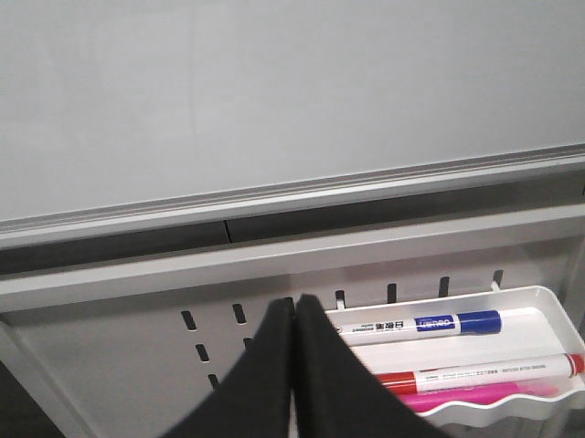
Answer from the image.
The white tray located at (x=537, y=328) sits 25 centimeters from the gripper's fingertips.
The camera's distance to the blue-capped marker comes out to 30 centimeters.
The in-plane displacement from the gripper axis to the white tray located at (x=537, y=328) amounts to 16 centimeters to the right and 11 centimeters down.
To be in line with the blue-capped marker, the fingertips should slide 13 centimeters to the right.
